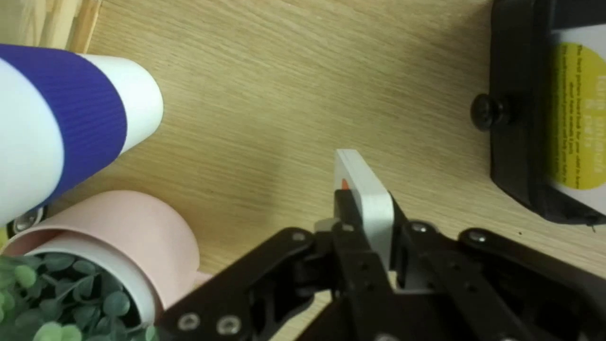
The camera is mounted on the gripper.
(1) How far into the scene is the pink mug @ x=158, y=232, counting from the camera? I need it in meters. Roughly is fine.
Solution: 0.26 meters
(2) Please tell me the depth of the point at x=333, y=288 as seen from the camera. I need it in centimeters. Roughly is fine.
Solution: 12 centimeters
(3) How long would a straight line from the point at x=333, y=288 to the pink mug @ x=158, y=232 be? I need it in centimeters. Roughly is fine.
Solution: 18 centimeters
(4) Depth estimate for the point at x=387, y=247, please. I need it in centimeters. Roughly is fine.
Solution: 14 centimeters
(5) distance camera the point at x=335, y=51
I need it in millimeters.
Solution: 248 millimeters
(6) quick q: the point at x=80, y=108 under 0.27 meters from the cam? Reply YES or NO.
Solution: YES
